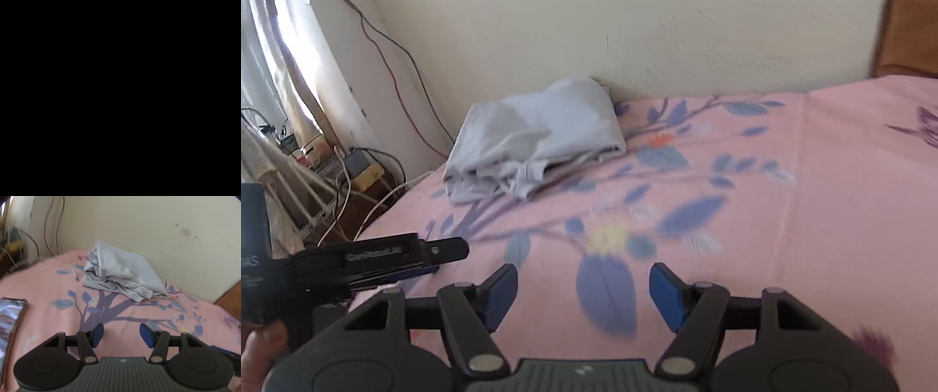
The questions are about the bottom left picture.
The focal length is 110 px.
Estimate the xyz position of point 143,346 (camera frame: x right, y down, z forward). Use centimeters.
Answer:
(3.1, 6.9, 15.4)

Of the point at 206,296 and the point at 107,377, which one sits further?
the point at 206,296

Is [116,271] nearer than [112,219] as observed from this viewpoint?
Yes

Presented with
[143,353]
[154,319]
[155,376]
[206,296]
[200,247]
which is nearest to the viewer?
[155,376]

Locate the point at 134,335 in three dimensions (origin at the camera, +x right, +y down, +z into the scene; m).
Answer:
(0.018, 0.055, 0.167)

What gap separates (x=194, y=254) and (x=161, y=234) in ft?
0.450

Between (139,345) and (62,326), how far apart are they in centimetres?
11.6

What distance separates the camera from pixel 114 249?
31.1cm

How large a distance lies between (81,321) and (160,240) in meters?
0.349

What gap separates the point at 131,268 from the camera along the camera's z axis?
303 millimetres

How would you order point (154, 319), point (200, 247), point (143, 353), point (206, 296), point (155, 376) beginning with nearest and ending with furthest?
point (155, 376) → point (143, 353) → point (154, 319) → point (200, 247) → point (206, 296)

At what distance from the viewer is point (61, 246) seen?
0.432 m

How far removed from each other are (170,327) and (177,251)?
0.274 m

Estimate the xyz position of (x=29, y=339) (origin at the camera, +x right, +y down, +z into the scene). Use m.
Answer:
(-0.125, 0.053, 0.105)

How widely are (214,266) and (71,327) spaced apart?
478 mm

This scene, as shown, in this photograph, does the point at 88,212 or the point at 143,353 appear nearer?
the point at 143,353

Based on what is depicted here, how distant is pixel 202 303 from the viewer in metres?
0.358

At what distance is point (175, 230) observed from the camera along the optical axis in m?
0.295

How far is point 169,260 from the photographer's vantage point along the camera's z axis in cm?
35.7

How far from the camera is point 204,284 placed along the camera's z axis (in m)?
0.354

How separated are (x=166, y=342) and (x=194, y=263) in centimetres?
37.3

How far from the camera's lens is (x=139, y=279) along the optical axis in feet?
0.911

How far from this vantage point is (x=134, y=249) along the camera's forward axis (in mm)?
374
